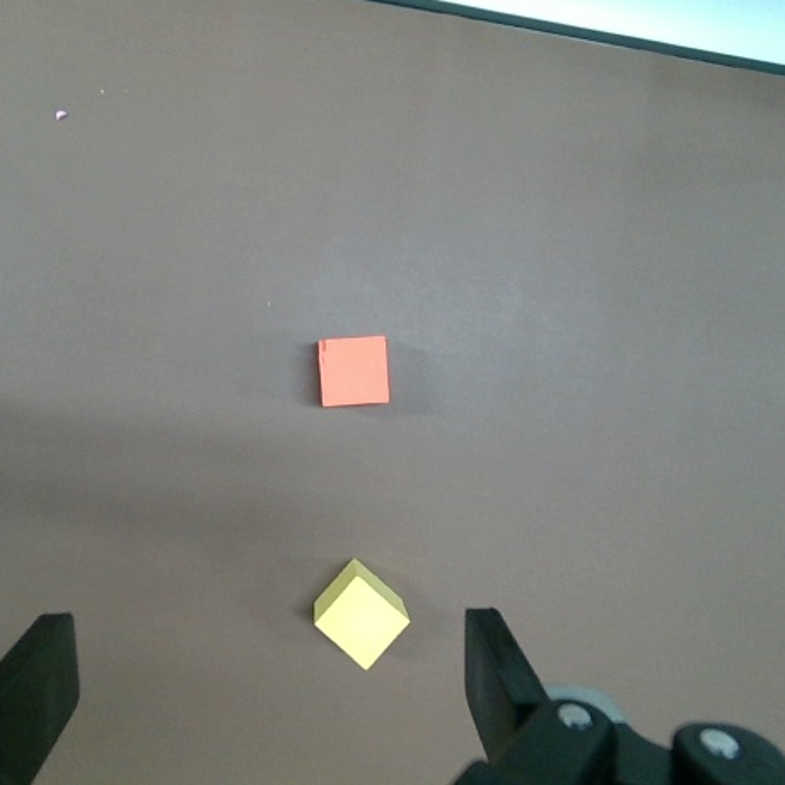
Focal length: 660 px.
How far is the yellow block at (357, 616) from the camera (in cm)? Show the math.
Real size ≈ 6.8 cm
Edges: (334, 643), (385, 585)
Size in the image = √((385 - 334)² + (643 - 585)²) = 77 px
Depth = focal length × real size / size in the image = 660 × 6.8 / 77 = 58.3 cm
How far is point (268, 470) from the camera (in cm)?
64.4
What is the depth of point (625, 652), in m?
0.649
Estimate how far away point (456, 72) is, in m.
0.638
